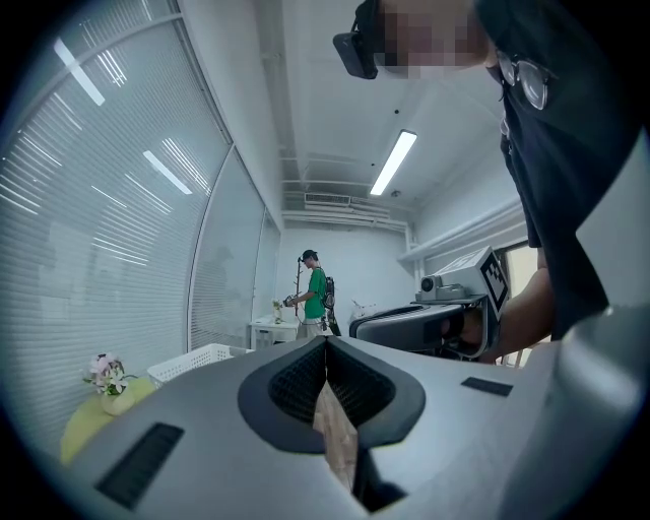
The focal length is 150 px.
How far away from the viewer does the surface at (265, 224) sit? 2242 millimeters
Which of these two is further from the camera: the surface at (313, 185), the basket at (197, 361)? the surface at (313, 185)
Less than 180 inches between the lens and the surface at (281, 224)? yes
